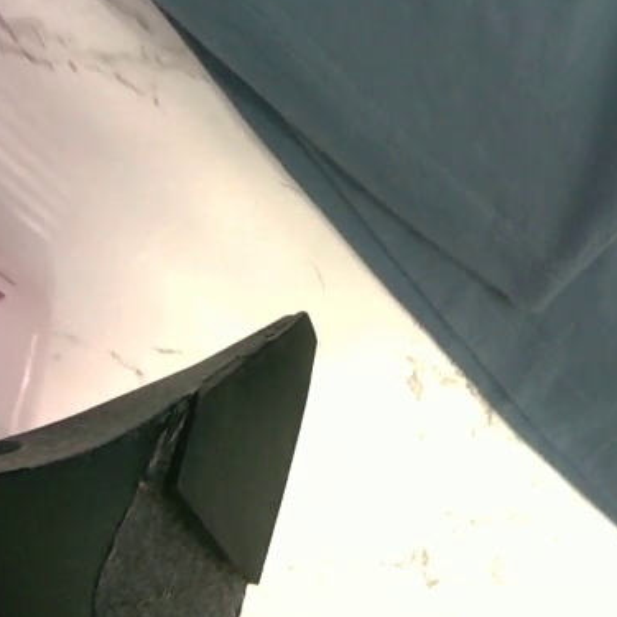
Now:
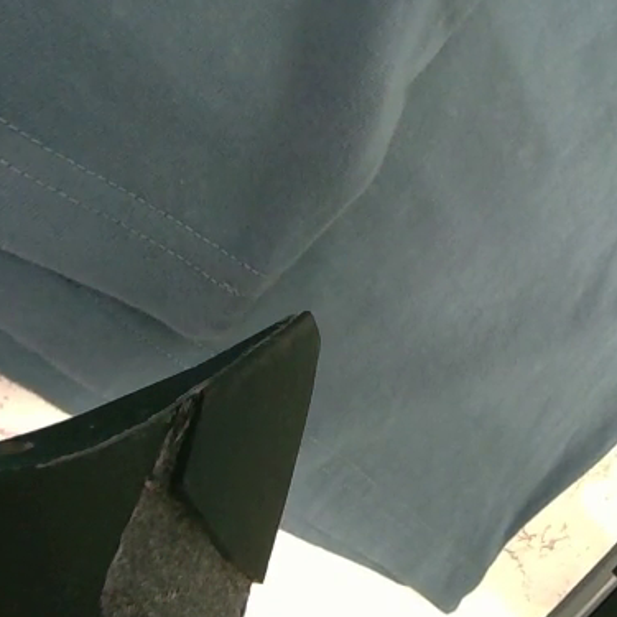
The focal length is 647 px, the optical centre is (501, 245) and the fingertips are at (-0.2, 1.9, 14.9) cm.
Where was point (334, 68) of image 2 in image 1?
out of view
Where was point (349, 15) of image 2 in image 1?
out of view
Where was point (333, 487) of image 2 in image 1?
[601, 451]
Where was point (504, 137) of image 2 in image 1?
out of view
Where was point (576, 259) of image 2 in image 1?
out of view
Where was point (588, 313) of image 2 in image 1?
out of view
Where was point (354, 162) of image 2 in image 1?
out of view
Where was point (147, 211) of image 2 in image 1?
[505, 223]
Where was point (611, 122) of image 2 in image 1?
out of view
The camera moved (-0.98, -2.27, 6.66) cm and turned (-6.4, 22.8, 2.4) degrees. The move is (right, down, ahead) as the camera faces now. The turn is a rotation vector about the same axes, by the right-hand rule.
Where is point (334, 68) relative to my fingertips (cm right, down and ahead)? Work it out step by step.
In image 1: out of view, so can't triangulate
Depth by eye ≈ 14.6 cm
Right of the camera = (x − centre x) × depth ÷ focal length = (334 − 501) × 14.6 ÷ 647 = -3.8 cm
Down from the camera = (y − centre y) × depth ÷ focal length = (68 − 245) × 14.6 ÷ 647 = -4.0 cm
Offset = (right, down, depth) − fingertips = (-3.8, -4.0, 14.6) − (-0.2, 1.9, 14.9) = (-3.6, -5.9, -0.3) cm
Between the fingers? no
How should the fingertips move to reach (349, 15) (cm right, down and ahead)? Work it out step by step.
In image 1: out of view, so can't triangulate
Depth by eye ≈ 14.3 cm
Right of the camera = (x − centre x) × depth ÷ focal length = (349 − 501) × 14.3 ÷ 647 = -3.4 cm
Down from the camera = (y − centre y) × depth ÷ focal length = (15 − 245) × 14.3 ÷ 647 = -5.1 cm
Offset = (right, down, depth) − fingertips = (-3.4, -5.1, 14.3) − (-0.2, 1.9, 14.9) = (-3.2, -7.0, -0.6) cm
Between the fingers? no
